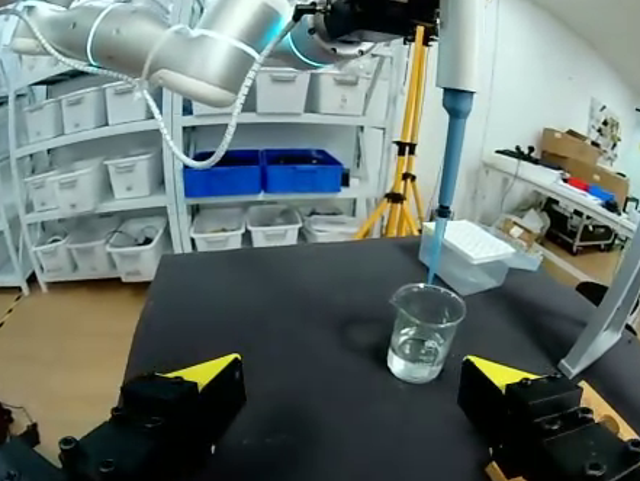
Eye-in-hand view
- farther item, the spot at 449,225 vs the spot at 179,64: The spot at 449,225.
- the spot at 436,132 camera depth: 2248 millimetres.
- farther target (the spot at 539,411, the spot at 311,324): The spot at 311,324.
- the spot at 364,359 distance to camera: 300 millimetres.
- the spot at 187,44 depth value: 281 millimetres.
